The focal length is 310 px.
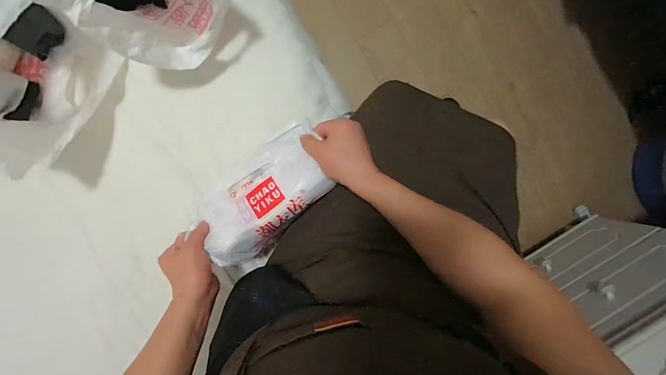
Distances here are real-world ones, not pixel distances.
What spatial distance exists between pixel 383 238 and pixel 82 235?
1.455 feet

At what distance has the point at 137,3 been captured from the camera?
44.9 cm

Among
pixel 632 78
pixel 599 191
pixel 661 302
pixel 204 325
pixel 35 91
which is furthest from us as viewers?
pixel 599 191

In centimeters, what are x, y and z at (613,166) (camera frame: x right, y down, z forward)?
(95.5, -7.3, 107.0)

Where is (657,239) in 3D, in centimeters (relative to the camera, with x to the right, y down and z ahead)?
(73.6, 11.9, 71.1)

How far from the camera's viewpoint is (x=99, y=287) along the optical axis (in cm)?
46.9

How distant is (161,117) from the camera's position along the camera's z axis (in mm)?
473

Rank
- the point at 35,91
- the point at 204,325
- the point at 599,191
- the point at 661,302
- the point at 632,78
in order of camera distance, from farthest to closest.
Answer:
1. the point at 599,191
2. the point at 632,78
3. the point at 661,302
4. the point at 35,91
5. the point at 204,325

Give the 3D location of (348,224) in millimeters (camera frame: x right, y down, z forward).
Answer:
(21, 49, 414)

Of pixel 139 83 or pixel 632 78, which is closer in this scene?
pixel 139 83

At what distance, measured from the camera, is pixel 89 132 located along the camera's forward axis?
1.519ft

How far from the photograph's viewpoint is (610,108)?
3.068 feet

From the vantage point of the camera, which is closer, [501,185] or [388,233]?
[388,233]

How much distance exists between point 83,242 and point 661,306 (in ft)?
3.09

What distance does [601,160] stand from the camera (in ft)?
3.46

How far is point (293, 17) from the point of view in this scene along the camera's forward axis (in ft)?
1.59

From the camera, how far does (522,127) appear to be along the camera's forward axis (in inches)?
38.75

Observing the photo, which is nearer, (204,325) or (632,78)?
(204,325)

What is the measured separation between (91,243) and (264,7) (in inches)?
17.28

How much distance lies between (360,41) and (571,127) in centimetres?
69.9

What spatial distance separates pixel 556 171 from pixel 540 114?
188 mm

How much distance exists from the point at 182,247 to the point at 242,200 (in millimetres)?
93

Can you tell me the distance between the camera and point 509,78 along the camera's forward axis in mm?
956
